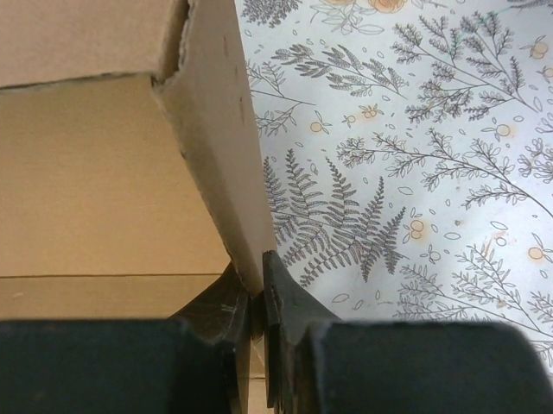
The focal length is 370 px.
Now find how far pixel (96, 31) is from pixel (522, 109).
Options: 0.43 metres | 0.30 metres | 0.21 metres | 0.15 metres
0.30 metres
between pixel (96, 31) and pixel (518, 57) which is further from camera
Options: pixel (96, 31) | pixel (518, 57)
pixel (518, 57)
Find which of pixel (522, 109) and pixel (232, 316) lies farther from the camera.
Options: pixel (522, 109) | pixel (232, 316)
pixel (522, 109)
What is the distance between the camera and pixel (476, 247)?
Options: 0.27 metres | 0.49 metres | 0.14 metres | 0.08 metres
0.27 metres
